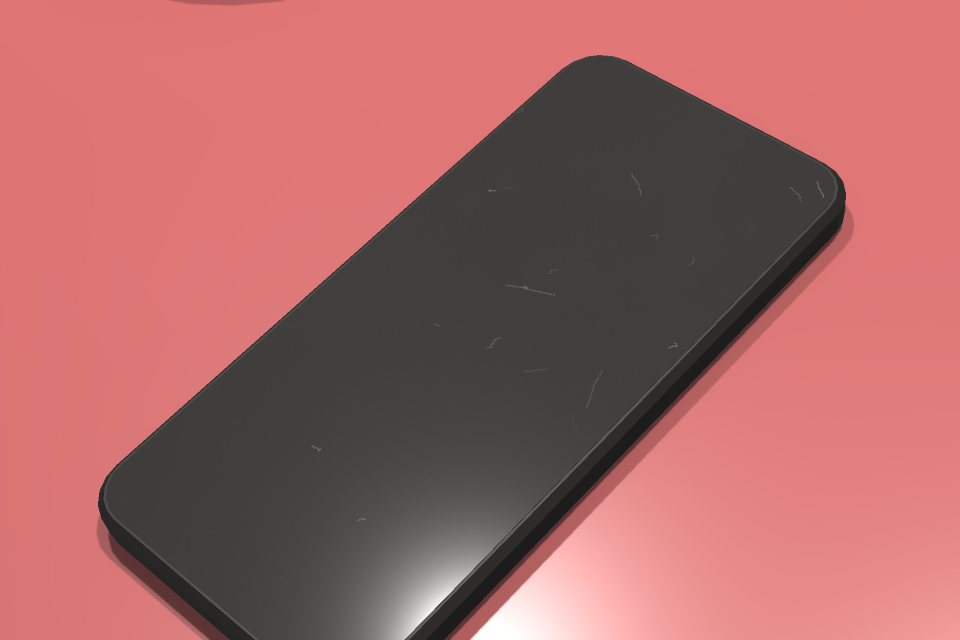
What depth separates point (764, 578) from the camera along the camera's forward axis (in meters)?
0.292

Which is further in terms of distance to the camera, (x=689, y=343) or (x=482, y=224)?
(x=482, y=224)

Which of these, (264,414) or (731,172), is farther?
(731,172)

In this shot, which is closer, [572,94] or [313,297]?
[313,297]

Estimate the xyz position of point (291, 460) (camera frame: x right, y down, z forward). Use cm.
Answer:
(-3.4, 2.5, 31.0)

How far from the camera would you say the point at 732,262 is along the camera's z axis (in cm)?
32.4

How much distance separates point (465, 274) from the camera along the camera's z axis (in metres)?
0.331

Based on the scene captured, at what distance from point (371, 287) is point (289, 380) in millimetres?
25

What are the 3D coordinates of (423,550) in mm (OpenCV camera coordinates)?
(-10, 39, 295)

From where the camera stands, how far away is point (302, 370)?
32.2 centimetres

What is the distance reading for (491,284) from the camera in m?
0.328

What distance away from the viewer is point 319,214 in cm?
35.7

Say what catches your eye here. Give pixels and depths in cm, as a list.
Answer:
- phone (472, 365): 31.7 cm

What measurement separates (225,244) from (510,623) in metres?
0.108

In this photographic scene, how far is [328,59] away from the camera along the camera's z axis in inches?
15.16

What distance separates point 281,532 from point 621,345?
0.070 meters

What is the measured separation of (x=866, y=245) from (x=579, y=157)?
0.193 ft

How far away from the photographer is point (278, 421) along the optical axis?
316mm
